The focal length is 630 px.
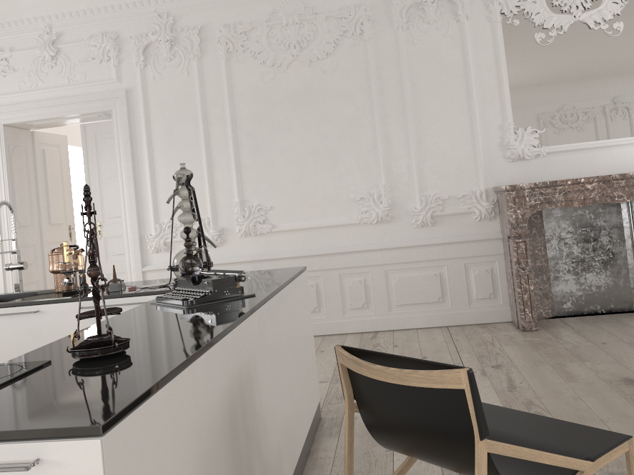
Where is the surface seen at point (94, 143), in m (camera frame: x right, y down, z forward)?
(-2.47, -1.03, 6.88)

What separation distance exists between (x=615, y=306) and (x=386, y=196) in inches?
90.0

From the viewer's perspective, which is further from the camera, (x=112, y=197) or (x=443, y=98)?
(x=112, y=197)

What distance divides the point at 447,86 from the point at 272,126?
5.56 ft

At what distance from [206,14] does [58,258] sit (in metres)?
3.36

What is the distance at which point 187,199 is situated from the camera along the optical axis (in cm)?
339

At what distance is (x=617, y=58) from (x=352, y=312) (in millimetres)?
3343

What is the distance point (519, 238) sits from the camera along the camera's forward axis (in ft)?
17.7

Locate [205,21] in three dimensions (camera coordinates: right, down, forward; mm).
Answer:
(-1104, -2141, 6075)

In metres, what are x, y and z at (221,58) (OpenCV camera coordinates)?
(-0.93, -1.75, 6.04)

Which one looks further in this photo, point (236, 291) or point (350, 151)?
point (350, 151)

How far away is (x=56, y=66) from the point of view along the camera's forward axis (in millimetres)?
6290

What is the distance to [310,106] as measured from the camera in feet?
19.7

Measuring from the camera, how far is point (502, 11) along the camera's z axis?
571 centimetres

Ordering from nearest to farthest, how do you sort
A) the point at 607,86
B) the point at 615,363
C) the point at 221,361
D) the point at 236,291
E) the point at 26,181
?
the point at 221,361
the point at 236,291
the point at 615,363
the point at 607,86
the point at 26,181

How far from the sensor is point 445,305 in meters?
5.97

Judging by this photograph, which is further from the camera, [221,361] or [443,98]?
[443,98]

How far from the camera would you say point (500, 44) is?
5.73 meters

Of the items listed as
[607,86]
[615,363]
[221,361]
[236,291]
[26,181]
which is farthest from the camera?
[26,181]

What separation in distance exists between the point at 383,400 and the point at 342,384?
0.52 feet

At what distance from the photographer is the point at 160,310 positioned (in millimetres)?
2513

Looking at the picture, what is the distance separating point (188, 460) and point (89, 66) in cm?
558

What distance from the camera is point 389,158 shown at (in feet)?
19.5
